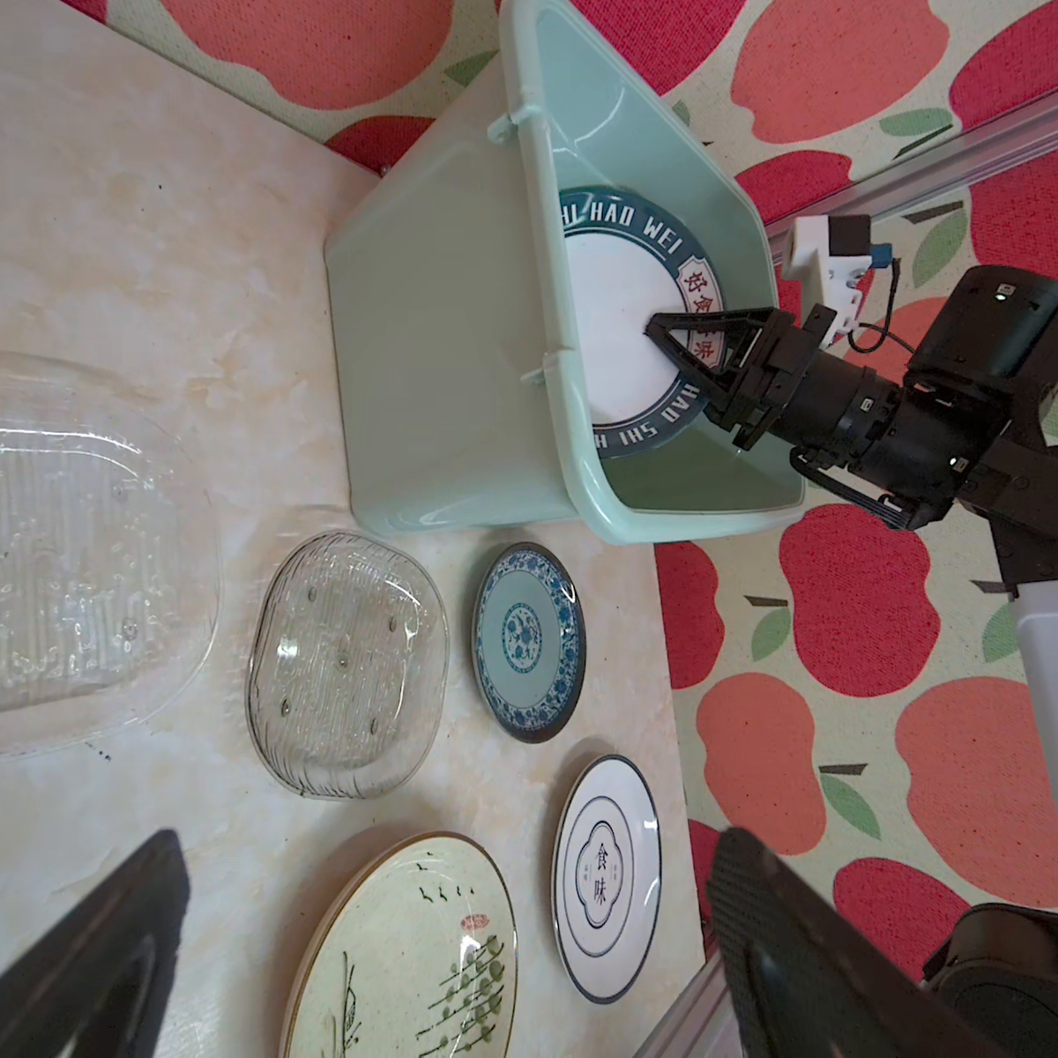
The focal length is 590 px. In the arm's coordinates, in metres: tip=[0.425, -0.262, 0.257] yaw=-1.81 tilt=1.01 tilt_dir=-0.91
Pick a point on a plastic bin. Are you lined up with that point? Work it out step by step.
Plastic bin: pixel (467, 424)
Going straight down, the gripper lands at: (57, 751)
Offset right in the image: about 0.133 m
Offset up in the image: about 0.147 m
Image right, in the arm's axes = (cos(yaw), sin(yaw)) = (cos(-1.81), sin(-1.81)) = (-0.237, -0.972)
Image up, in the arm's axes = (-sin(yaw), cos(yaw)) = (0.972, -0.237)
Move = offset right * image right + offset up * image up = 0.133 * (-0.237, -0.972) + 0.147 * (0.972, -0.237) = (0.111, -0.164) m
Target = tip + move = (0.425, -0.262) + (0.111, -0.164) = (0.536, -0.426) m
Distance to move = sqrt(0.111^2 + (-0.164)^2) = 0.198 m
Lined up (within 0.02 m)? 0.198 >= 0.02, so no
